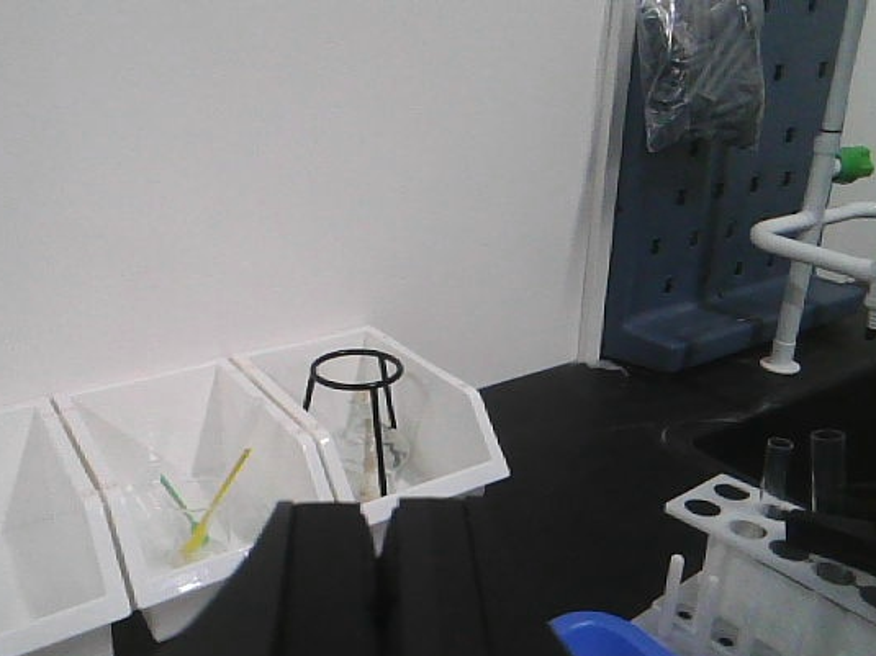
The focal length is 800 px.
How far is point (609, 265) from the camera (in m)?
0.97
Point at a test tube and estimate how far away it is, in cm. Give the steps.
Pixel: (827, 440)
Endpoints: (828, 429), (828, 512)
Apparent size = 512 - 429 = 83 px
Real size ~ 5.0 cm
Depth = focal length * real size / apparent size = 800 * 5.0 / 83 = 48.2 cm
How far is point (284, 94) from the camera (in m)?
0.71
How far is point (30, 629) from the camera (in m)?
0.49
